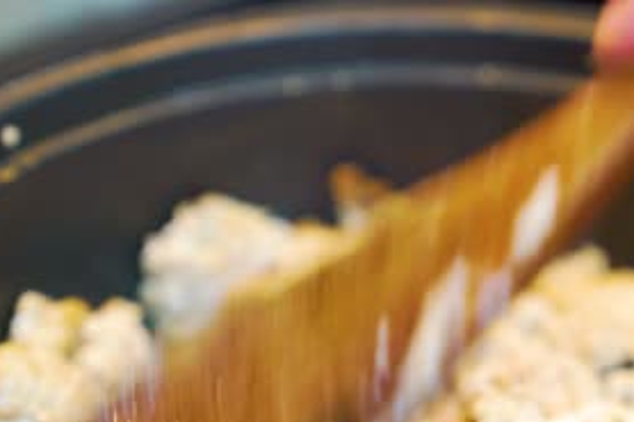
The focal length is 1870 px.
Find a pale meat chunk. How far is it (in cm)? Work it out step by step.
Location: (220, 258)
Edges: (140, 290), (340, 231)
Size in pixels = √((340 - 140)² + (290 - 231)²) = 209 px
True size ≈ 4.5 cm
Depth = focal length · true size / size in pixels = 1870 · 4.5 / 209 = 40.3 cm
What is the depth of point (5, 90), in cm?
38.0
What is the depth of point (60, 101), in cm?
38.6
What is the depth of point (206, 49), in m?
0.405
